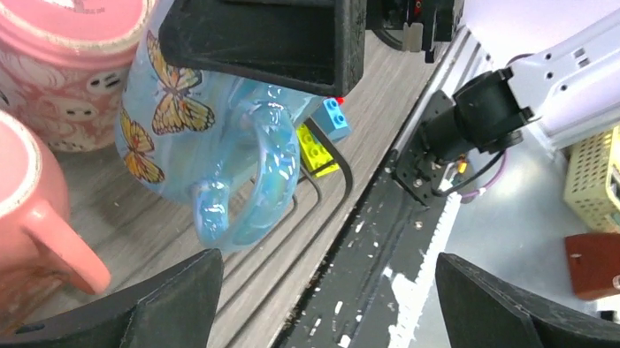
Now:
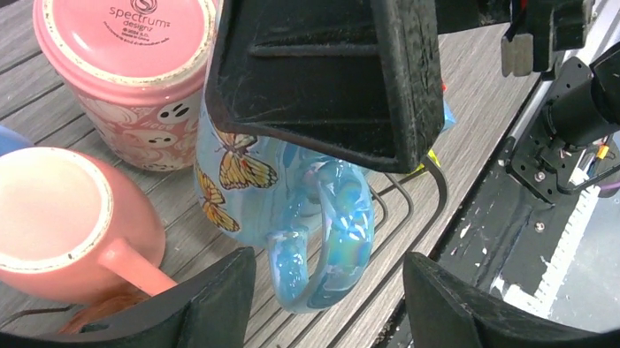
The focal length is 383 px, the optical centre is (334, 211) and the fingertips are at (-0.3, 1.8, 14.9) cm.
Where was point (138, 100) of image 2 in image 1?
[72, 62]
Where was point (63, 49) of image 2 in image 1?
out of view
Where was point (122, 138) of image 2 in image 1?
[35, 106]
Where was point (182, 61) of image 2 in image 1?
[121, 32]
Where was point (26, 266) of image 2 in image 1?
out of view
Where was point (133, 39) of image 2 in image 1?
[68, 4]
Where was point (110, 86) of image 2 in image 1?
[42, 43]
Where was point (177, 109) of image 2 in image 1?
[109, 80]
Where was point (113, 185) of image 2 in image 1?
[41, 146]
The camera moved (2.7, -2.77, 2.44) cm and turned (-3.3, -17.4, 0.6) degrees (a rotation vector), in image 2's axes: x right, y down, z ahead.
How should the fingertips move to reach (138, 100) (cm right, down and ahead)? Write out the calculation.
In image 1: (72, 62)
Lens distortion: small
Without the rotation = (72, 62) rotated by (3.3, 17.4, -0.6) degrees = (212, 61)
Disparity in x = 212 - 138 = 74 px
Pixels from centre = 212 - 334 = -122 px
Depth = (focal length · move right - pixels from centre · move ahead) / disparity = (383 · 2.7 - (-122) · 2.44) / 74 = (1034.1 - (-297.68)) / 74 = 1331.78 / 74 = 18.0 cm
Right of the camera = (x - centre x) · depth / focal length = (138 - 334) · 18.0 / 383 = -9.2 cm
Down from the camera = (y - centre y) · depth / focal length = (100 - 211) · 18.0 / 383 = -5.2 cm
Offset = (right, down, depth) - fingertips = (-9.2, -5.2, 18.0) - (-0.3, 1.8, 14.9) = (-8.9, -7.0, 3.1) cm
Is that point where the fingertips would close? no
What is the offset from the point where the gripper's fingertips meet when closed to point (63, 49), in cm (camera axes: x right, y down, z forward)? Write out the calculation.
In image 1: out of view, so can't triangulate
Depth ≈ 17.1 cm
Right of the camera ≈ -12.3 cm
Down from the camera ≈ -7.3 cm
Offset = (right, down, depth) - fingertips = (-12.3, -7.3, 17.1) - (-0.3, 1.8, 14.9) = (-12.0, -9.1, 2.2) cm
Is that point where the fingertips would close? no
